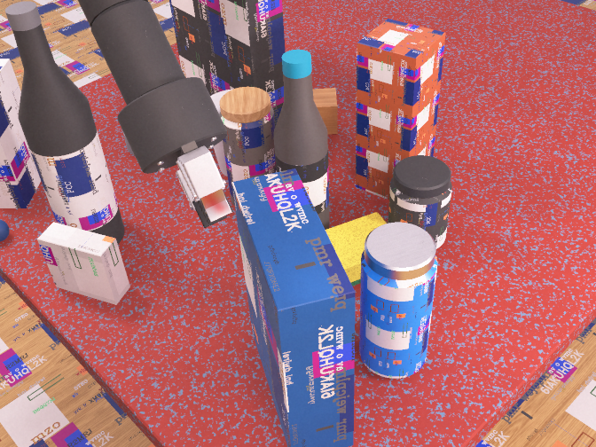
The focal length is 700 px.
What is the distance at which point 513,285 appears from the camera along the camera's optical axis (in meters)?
0.77

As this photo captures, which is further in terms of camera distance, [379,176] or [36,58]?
[379,176]

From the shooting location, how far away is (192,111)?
19.64 inches

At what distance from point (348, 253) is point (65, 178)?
1.060ft

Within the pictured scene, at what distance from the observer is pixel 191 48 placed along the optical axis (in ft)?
3.37

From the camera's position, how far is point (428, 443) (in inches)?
25.00

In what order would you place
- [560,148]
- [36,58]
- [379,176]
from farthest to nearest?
[560,148], [379,176], [36,58]

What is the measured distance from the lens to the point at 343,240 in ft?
2.59

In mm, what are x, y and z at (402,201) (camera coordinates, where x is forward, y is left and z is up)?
(770, -114, 24)

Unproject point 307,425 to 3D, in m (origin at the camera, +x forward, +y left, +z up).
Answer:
(0.593, -0.008, -0.171)

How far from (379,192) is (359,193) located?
0.03m

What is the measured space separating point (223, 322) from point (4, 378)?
3.087 ft

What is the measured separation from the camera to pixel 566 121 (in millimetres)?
1003

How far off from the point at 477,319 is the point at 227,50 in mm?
488

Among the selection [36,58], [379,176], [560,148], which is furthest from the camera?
[560,148]

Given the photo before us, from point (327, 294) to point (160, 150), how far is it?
0.16m

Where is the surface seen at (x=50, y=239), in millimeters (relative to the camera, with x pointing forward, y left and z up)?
(747, 269, -18)

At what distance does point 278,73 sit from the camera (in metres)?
0.96

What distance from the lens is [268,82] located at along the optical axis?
95.3 centimetres

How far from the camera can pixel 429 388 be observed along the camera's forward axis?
2.227ft

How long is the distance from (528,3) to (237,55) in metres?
0.64

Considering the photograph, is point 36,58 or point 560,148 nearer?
point 36,58
